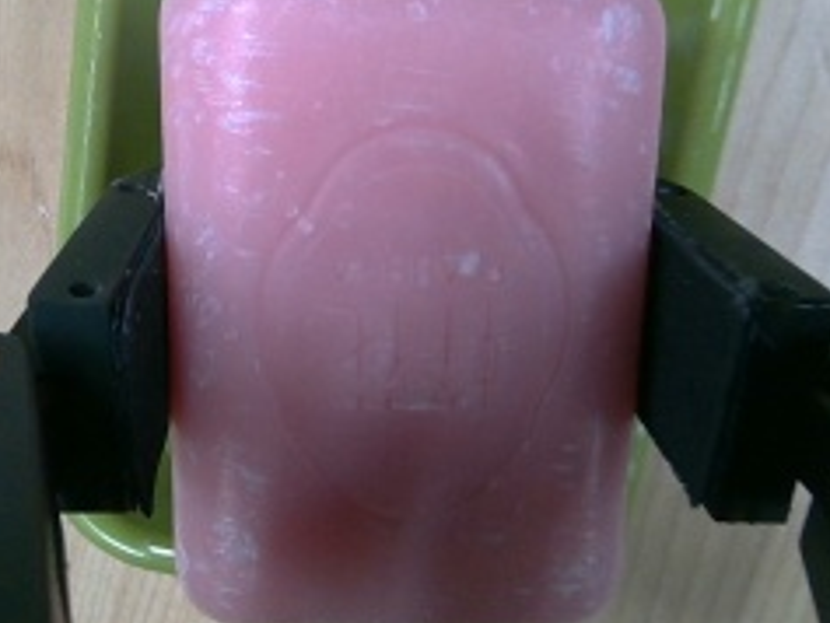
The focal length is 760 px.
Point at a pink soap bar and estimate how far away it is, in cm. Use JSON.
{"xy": [411, 117], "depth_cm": 6.5}
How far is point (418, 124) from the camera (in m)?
0.065
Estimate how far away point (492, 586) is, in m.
0.076
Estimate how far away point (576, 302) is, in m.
0.069
